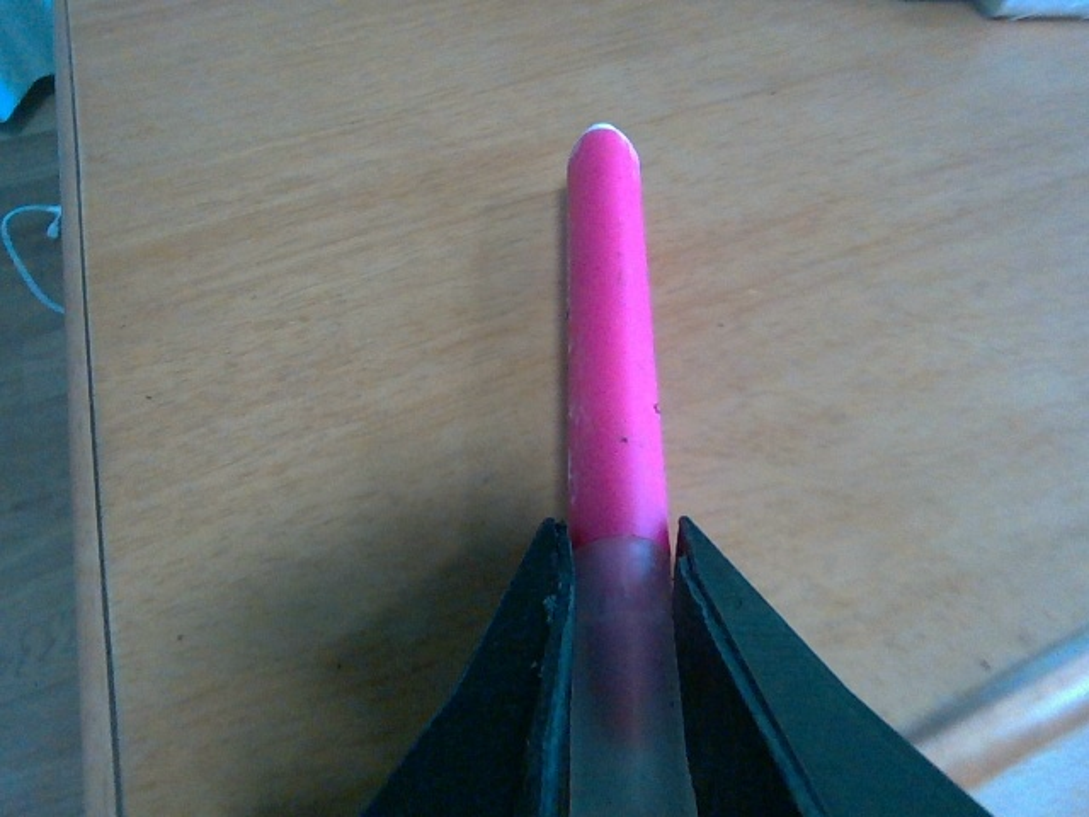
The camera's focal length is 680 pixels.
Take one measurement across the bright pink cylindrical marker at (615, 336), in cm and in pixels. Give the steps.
Real size ~ 1.5 cm
Endpoints: (569, 336), (652, 336)
Size in the image = 652 - 569 = 83 px
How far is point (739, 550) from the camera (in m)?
0.11
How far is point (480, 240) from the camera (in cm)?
16.0
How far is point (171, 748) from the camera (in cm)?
9.9
